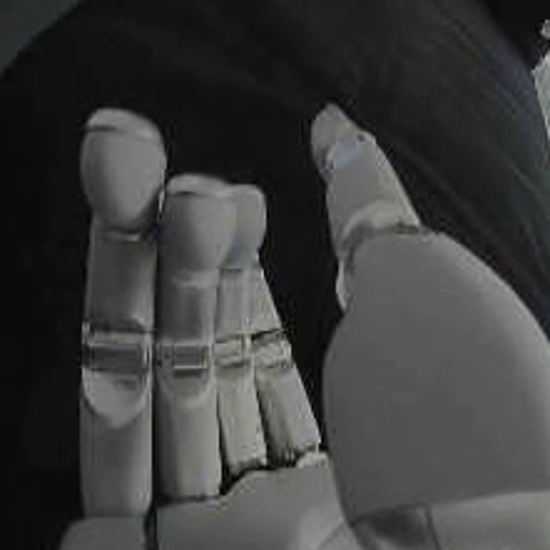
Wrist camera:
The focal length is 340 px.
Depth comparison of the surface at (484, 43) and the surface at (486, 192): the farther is the surface at (484, 43).
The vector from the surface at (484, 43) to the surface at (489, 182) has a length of 1.03 m.
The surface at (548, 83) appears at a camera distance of 1.84 m.
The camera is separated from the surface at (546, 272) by 1.26 m.
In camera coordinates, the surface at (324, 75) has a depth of 0.96 m.
